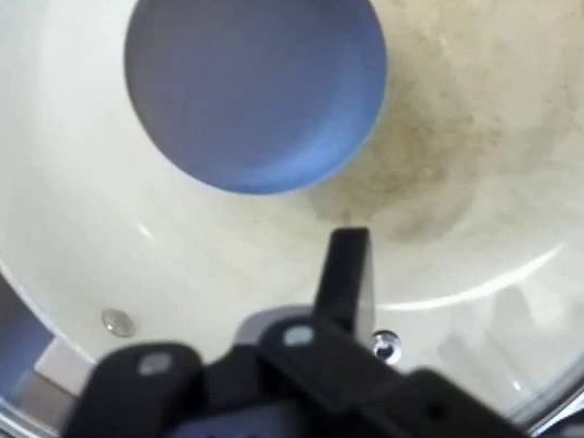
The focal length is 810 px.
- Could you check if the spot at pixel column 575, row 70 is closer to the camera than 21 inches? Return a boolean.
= true
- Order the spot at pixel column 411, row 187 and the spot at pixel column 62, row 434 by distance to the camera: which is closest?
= spot at pixel column 62, row 434
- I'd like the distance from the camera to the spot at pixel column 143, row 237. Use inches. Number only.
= 12.0
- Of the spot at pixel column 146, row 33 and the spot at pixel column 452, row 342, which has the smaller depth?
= spot at pixel column 146, row 33
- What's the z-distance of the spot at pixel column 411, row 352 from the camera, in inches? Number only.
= 11.8
